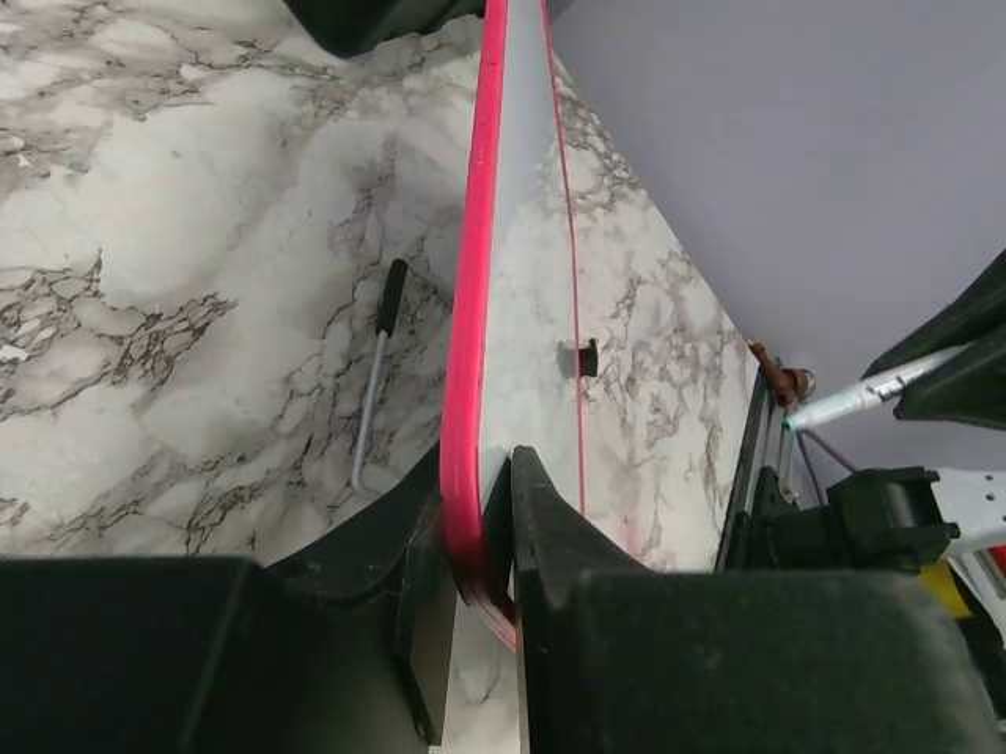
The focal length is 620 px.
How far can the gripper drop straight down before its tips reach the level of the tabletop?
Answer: The tips are 15.5 cm up.
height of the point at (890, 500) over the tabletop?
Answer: Its height is 12.7 cm.
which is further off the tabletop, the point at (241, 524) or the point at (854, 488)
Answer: The point at (854, 488) is higher.
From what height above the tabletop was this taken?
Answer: The camera is at 25.9 cm.
